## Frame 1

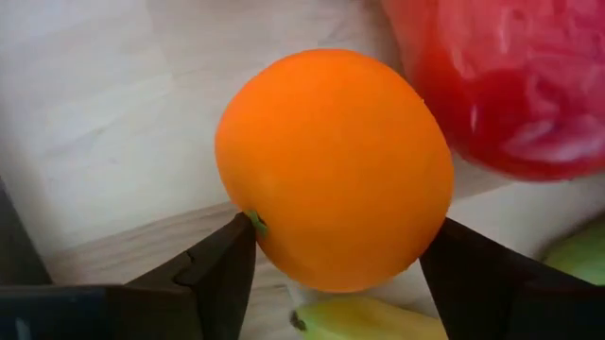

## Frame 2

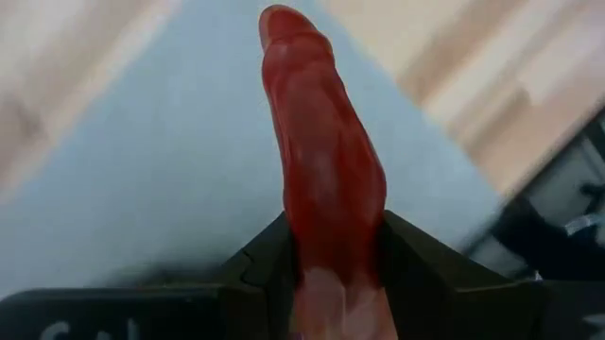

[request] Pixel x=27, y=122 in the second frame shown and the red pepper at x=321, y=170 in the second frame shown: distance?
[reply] 0.275 m
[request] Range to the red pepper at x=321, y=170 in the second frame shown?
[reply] 0.090 m
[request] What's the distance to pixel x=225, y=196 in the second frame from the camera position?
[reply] 0.278 m
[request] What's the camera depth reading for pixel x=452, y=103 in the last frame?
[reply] 0.297 m
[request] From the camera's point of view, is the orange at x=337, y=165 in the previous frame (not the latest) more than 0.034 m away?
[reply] yes
